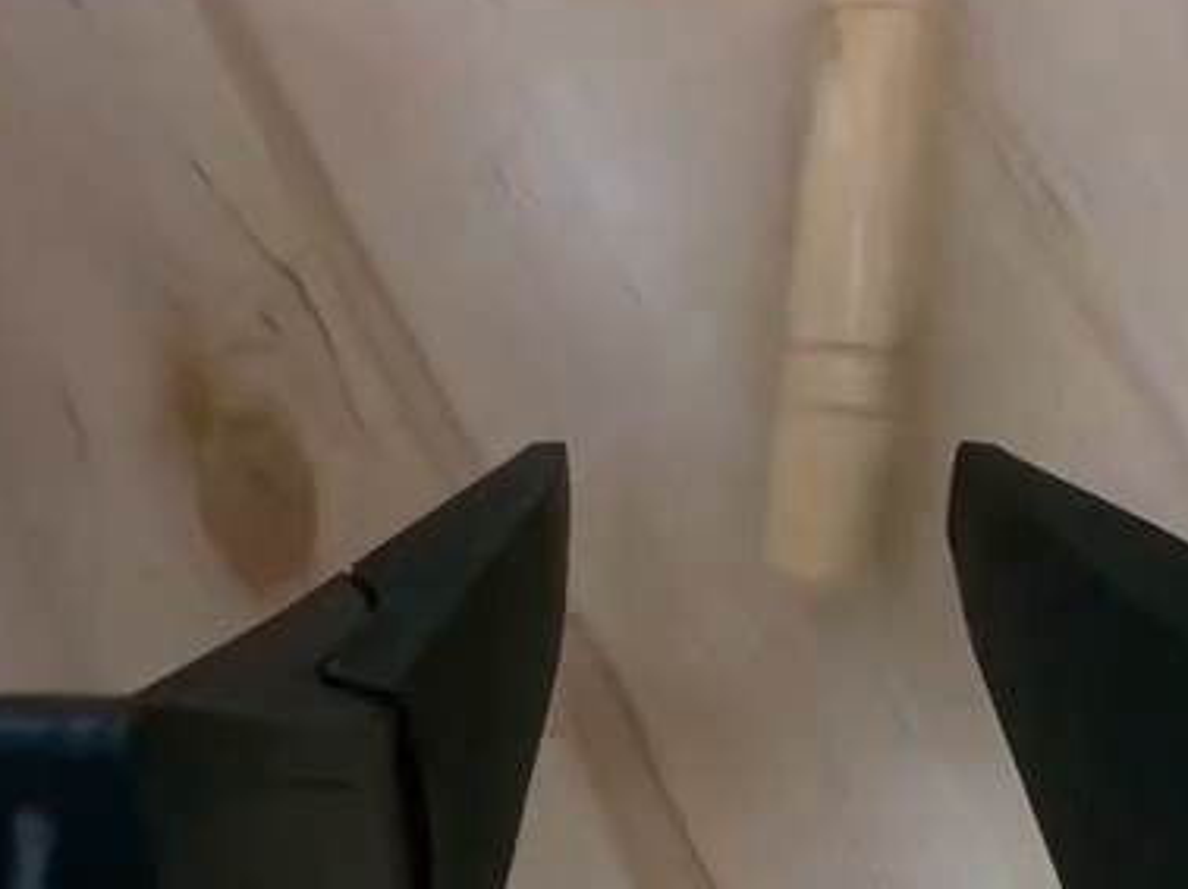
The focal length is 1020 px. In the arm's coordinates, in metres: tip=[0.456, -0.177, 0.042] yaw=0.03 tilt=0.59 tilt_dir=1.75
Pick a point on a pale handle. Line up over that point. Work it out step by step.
Pale handle: pixel (850, 199)
Where the gripper would land: (771, 521)
Gap right in the picture ~ 0.012 m
Gap up in the picture ~ 0.042 m
Picture right, in the arm's axes = (cos(yaw), sin(yaw)) = (cos(0.03), sin(0.03)) = (1.000, 0.030)
Picture up, in the arm's axes = (-sin(yaw), cos(yaw)) = (-0.030, 1.000)
Move = gap right * picture right + gap up * picture up = 0.012 * (1.000, 0.030) + 0.042 * (-0.030, 1.000) = (0.011, 0.042) m
Target = tip + move = (0.456, -0.177) + (0.011, 0.042) = (0.467, -0.135) m
Length of the move = sqrt(0.011**2 + 0.042**2) = 0.043 m
Already lined up (within 0.02 m)? 0.043 >= 0.02, so no
